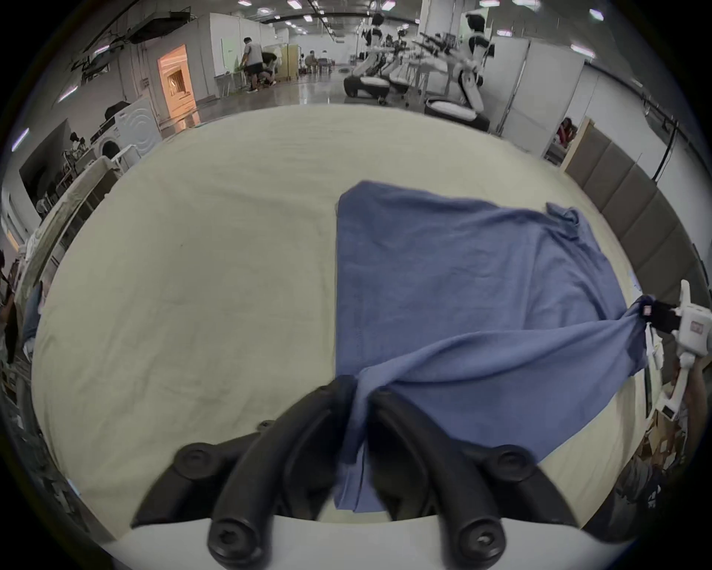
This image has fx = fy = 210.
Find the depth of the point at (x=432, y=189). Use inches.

11.3 inches.

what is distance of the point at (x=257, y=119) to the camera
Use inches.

18.9 inches.

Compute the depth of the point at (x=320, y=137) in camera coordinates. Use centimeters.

37.0 centimeters.

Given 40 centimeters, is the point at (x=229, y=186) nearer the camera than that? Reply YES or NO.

YES.

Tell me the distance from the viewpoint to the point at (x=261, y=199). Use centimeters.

24.8 centimeters.

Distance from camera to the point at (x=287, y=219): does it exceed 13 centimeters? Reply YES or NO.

YES.

